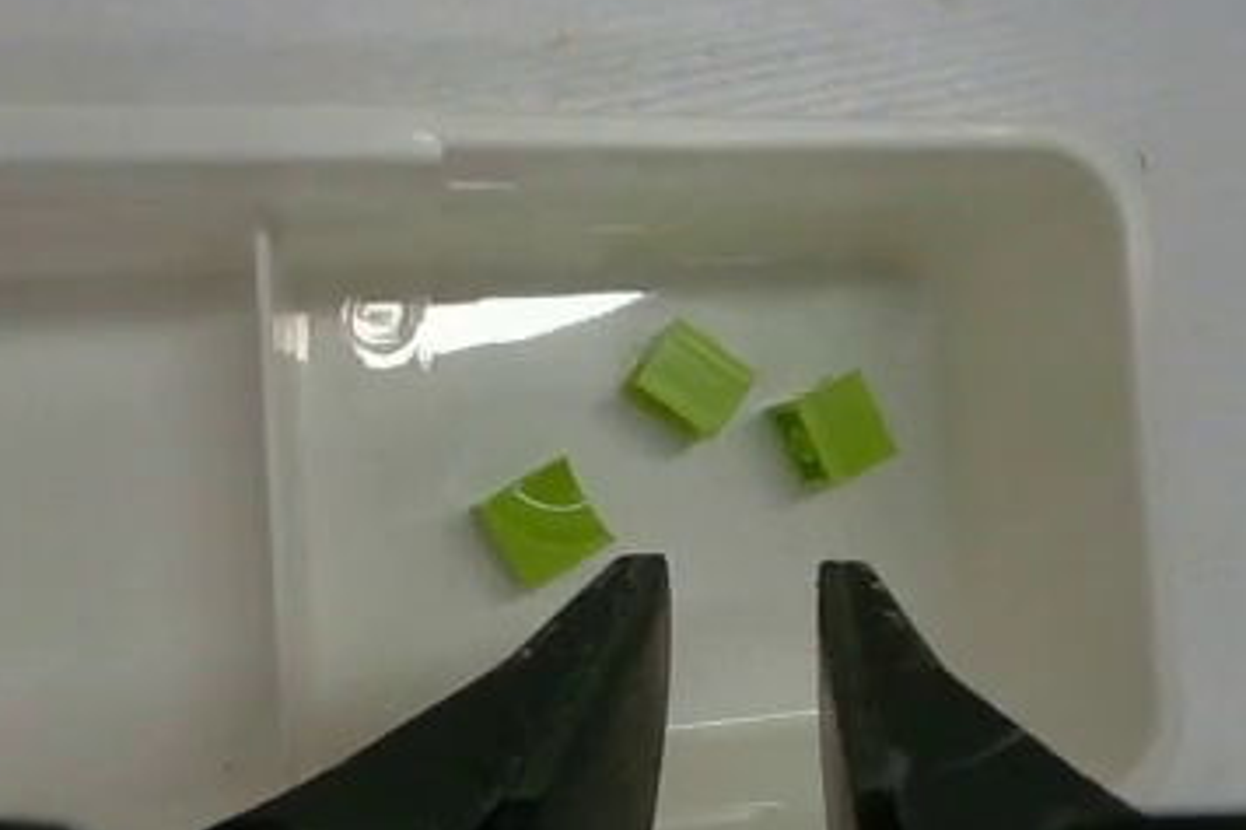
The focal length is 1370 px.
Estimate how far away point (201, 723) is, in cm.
20.9
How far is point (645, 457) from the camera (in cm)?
23.1
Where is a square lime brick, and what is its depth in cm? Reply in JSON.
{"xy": [831, 429], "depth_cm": 22.6}
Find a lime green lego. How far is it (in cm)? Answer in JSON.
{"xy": [544, 527], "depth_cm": 21.8}
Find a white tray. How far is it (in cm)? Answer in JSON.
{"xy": [99, 418], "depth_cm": 20.6}
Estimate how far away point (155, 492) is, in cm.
20.8
